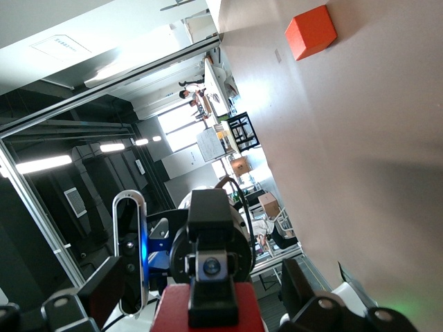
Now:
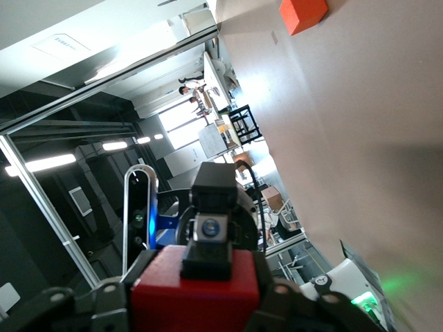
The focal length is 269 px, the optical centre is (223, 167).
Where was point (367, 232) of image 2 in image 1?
[368, 260]
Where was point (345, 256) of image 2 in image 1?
[343, 279]
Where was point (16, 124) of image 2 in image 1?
[13, 127]
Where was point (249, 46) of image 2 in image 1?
[251, 60]
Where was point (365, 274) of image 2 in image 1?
[363, 299]
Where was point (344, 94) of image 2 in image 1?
[349, 123]
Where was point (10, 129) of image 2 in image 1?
[6, 132]
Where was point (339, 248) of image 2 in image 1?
[337, 270]
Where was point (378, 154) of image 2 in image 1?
[384, 188]
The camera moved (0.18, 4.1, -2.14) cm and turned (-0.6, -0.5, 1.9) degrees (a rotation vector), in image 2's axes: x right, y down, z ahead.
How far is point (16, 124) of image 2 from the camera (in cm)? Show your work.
Match in image 1: (13, 127)
Lens distortion: small
Without the rotation = (13, 127) rotated by (0.6, 0.5, -1.9) degrees = (15, 131)
Disparity in y = 131 − 124 = 7 px, too small to triangulate
Depth by eye ≈ 122.8 cm
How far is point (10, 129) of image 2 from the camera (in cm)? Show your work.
Match in image 1: (6, 132)
Lens distortion: small
Without the rotation = (6, 132) rotated by (0.6, 0.5, -1.9) degrees = (8, 137)
Disparity in y = 137 − 129 = 8 px, too small to triangulate
Depth by eye ≈ 123.8 cm
